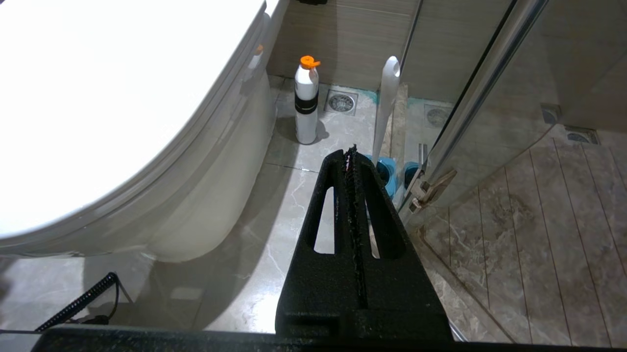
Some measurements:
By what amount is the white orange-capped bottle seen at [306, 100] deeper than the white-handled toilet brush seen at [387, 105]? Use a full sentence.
The depth offset of the white orange-capped bottle seen at [306, 100] relative to the white-handled toilet brush seen at [387, 105] is 22.9 centimeters.
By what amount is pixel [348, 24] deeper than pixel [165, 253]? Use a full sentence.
The depth offset of pixel [348, 24] relative to pixel [165, 253] is 18.6 centimeters.
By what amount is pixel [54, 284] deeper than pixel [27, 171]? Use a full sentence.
The depth offset of pixel [54, 284] relative to pixel [27, 171] is 36.4 centimeters.
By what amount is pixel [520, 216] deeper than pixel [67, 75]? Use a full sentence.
The depth offset of pixel [520, 216] relative to pixel [67, 75] is 34.7 centimeters.
